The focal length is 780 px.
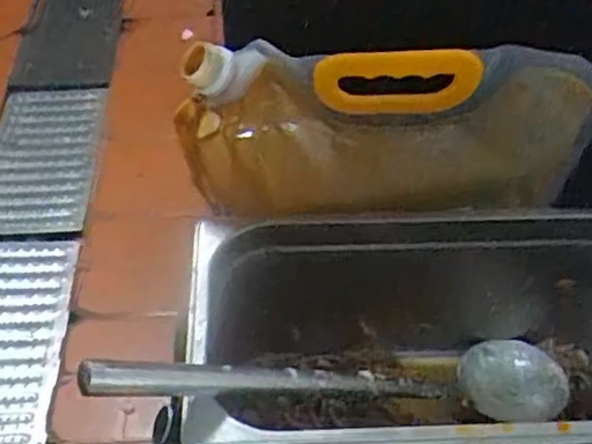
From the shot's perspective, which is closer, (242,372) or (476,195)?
(242,372)

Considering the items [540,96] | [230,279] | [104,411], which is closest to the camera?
[540,96]

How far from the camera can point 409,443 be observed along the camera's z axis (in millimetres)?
409

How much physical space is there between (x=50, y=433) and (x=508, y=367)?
48.24 inches

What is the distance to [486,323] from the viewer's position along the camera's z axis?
597mm

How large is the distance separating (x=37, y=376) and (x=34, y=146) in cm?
80.6

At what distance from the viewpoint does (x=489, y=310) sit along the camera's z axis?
23.22 inches

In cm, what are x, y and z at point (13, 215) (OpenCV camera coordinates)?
(-75.0, -1.7, 206.9)

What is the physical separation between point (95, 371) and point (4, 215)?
5.957 feet

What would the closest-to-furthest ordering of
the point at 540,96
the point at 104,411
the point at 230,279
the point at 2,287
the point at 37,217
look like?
the point at 540,96, the point at 230,279, the point at 104,411, the point at 2,287, the point at 37,217

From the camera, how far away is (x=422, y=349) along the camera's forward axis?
23.74 inches

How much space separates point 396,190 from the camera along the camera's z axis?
1.839 ft

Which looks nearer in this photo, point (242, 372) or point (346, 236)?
point (242, 372)

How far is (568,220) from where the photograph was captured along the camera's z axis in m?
0.522

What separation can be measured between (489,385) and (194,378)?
28.6cm

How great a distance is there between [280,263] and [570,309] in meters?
0.224

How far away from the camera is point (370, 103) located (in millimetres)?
488

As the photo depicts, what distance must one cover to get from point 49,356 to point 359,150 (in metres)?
1.395

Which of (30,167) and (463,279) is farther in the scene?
(30,167)

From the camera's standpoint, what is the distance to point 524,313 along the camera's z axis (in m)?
0.592

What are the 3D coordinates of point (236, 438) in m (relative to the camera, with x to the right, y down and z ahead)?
(-0.031, 0.114, 0.407)

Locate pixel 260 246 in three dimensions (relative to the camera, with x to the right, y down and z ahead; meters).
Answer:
(-0.024, 0.017, 0.525)

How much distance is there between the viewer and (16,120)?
2356 millimetres
